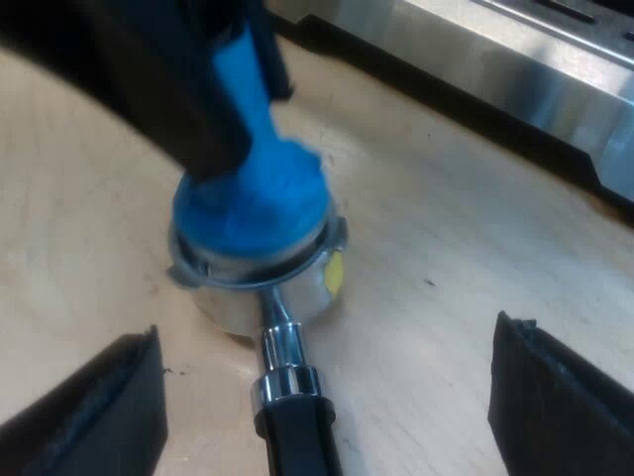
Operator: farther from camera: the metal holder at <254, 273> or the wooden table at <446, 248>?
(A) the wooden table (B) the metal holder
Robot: (A)
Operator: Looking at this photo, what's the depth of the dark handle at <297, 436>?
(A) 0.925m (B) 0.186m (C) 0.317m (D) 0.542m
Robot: (B)
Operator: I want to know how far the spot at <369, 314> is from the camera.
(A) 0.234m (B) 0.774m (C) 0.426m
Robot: (A)
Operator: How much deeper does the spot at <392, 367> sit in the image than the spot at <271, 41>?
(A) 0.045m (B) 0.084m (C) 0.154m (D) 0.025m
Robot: (A)
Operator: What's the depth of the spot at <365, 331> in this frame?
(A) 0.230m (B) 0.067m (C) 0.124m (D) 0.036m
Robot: (A)
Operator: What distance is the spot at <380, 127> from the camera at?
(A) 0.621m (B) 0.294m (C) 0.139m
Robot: (B)
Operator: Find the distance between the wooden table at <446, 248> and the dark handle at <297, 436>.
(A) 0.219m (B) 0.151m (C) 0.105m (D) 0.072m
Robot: (C)
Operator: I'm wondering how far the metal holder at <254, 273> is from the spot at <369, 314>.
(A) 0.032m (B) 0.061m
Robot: (B)
